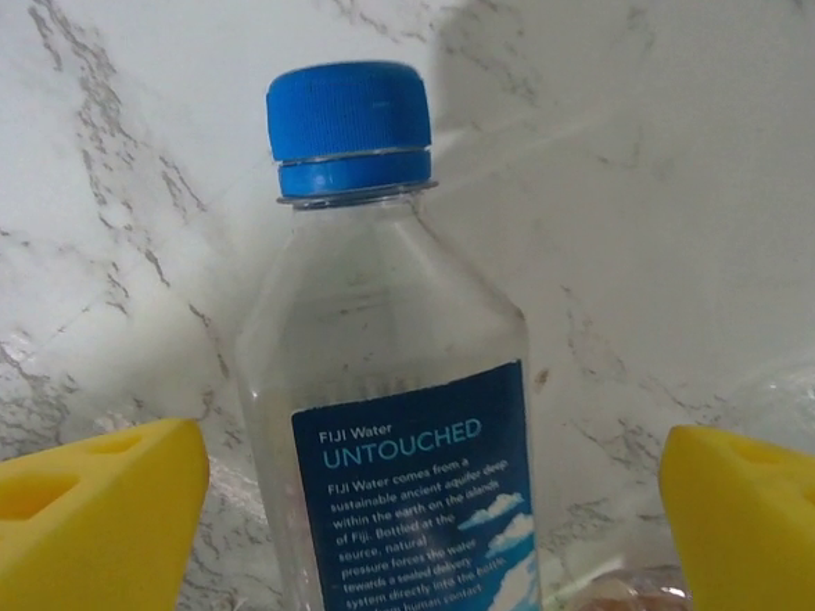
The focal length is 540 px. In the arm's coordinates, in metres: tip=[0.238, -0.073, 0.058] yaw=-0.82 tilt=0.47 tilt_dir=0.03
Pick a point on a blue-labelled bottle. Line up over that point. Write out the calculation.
Blue-labelled bottle: pixel (381, 355)
Going straight down, the gripper lands at: (430, 446)
Offset right in the picture ≈ -0.008 m
Offset up in the picture ≈ 0.017 m
Picture right, in the arm's axes = (cos(yaw), sin(yaw)) = (cos(-0.82), sin(-0.82)) = (0.682, -0.731)
Picture up, in the arm's axes = (-sin(yaw), cos(yaw)) = (0.731, 0.682)
Move = offset right × picture right + offset up × picture up = -0.008 × (0.682, -0.731) + 0.017 × (0.731, 0.682) = (0.007, 0.017) m
New position = tip + move = (0.238, -0.073) + (0.007, 0.017) = (0.245, -0.056) m
Distance to move = √(0.007² + 0.017²) = 0.018 m
Already lined up (within 0.02 m)? 0.018 < 0.02, so yes
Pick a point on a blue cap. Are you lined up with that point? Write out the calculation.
Blue cap: pixel (348, 124)
Going straight down, the gripper lands at: (430, 446)
Offset right in the picture ≈ -0.012 m
Offset up in the picture ≈ 0.055 m
Picture right, in the arm's axes = (cos(yaw), sin(yaw)) = (cos(-0.82), sin(-0.82)) = (0.682, -0.731)
Picture up, in the arm's axes = (-sin(yaw), cos(yaw)) = (0.731, 0.682)
Move = offset right × picture right + offset up × picture up = -0.012 × (0.682, -0.731) + 0.055 × (0.731, 0.682) = (0.032, 0.046) m
New position = tip + move = (0.238, -0.073) + (0.032, 0.046) = (0.270, -0.027) m
Distance to move = √(0.032² + 0.046²) = 0.056 m
Lined up (within 0.02 m)? 0.056 ≥ 0.02, so no
